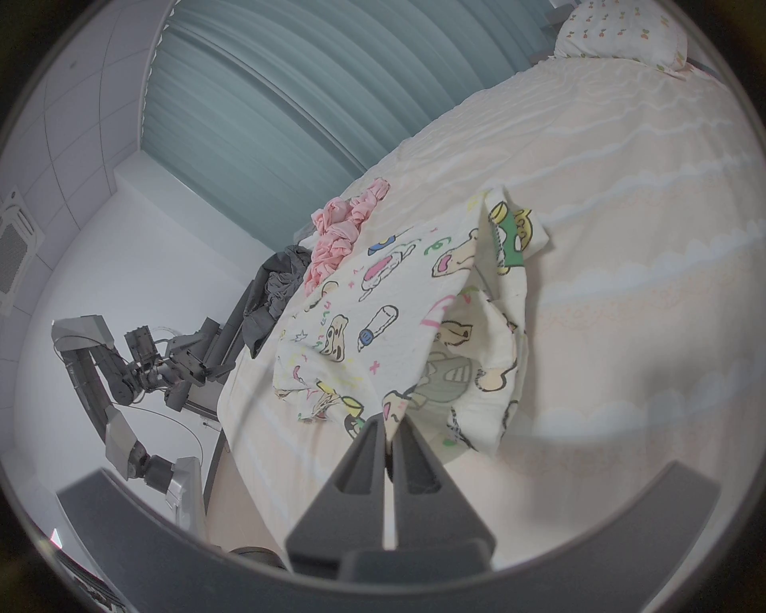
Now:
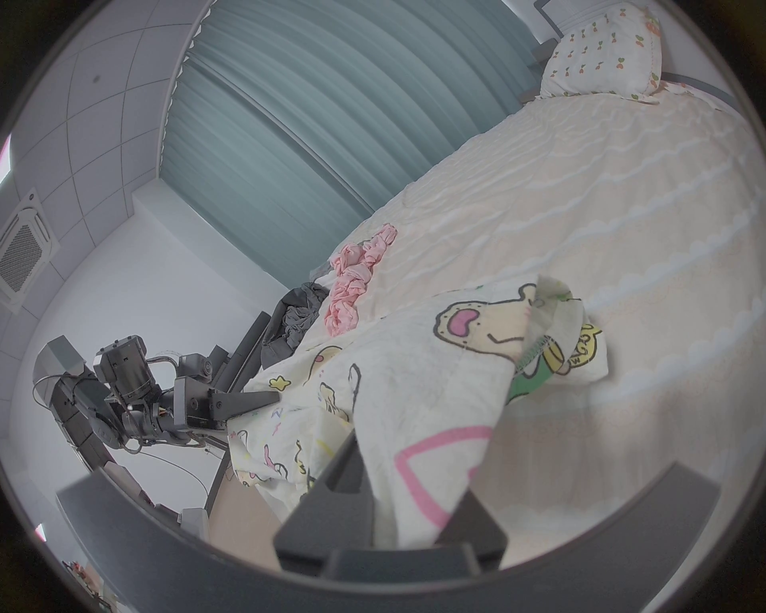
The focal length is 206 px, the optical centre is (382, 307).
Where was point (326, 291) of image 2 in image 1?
[309, 254]
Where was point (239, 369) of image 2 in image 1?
[232, 339]
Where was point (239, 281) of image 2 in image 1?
[228, 250]
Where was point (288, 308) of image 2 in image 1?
[270, 274]
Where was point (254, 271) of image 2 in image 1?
[243, 238]
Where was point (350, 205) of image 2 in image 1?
[342, 165]
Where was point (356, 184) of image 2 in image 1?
[347, 141]
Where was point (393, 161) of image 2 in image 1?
[388, 116]
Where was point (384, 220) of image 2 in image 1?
[377, 175]
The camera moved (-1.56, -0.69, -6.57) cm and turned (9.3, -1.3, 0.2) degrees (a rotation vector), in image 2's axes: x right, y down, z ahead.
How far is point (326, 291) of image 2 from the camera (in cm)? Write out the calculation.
Match in image 1: (309, 254)
Lens distortion: small
Without the rotation = (309, 254) rotated by (-9.3, 1.3, -0.2) degrees = (316, 289)
Disparity in x = 316 − 326 = -10 px
Pixels from centre = 316 − 382 = -66 px
Depth = (focal length × move right − pixels from centre × move ahead) ÷ disparity = (206 × (-1.56) − (-66) × (-6.57)) ÷ (-10) = (-321.36 − 433.62) ÷ (-10) = -754.98 ÷ (-10) = 75.5 cm
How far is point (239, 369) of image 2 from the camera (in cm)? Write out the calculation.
Match in image 1: (232, 339)
Lens distortion: too large to triangulate
Estimated depth ≈ 189.4 cm
